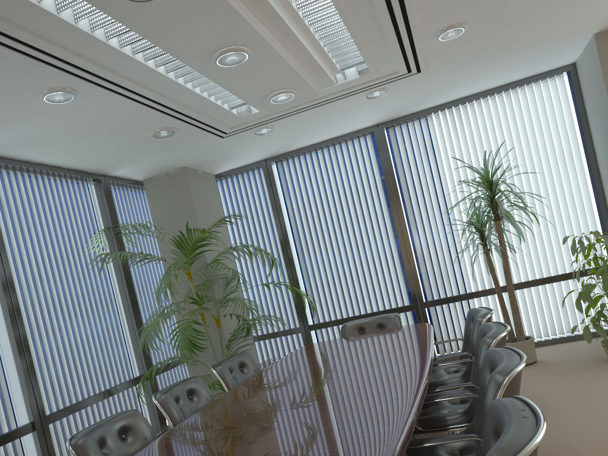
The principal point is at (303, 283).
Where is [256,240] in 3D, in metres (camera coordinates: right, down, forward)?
(-0.65, -0.59, 7.11)

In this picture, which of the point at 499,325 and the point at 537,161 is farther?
the point at 537,161

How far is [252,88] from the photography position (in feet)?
12.5

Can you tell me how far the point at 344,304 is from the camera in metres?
6.90

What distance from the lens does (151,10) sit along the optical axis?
2526 mm

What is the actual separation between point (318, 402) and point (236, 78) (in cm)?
223

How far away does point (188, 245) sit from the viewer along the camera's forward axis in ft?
17.7

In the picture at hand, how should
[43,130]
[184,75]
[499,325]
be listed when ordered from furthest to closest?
[43,130] → [184,75] → [499,325]

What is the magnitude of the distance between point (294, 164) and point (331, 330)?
2.25 m

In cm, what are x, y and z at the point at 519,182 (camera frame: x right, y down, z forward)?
(252, -118, 613)

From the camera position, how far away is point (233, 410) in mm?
3143

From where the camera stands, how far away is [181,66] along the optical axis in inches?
144

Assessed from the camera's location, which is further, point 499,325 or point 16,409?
point 16,409

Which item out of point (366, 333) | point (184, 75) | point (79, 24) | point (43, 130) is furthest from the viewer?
point (366, 333)

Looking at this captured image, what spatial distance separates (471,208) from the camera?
226 inches

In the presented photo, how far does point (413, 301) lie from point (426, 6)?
363cm

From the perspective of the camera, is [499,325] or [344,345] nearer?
[499,325]

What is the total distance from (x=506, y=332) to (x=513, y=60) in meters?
3.38

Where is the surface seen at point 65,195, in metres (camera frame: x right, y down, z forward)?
(-2.47, -0.92, 5.42)

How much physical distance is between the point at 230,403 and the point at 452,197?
13.8 feet

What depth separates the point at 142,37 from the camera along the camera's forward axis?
292 centimetres

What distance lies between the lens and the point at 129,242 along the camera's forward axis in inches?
243

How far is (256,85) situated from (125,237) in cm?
315
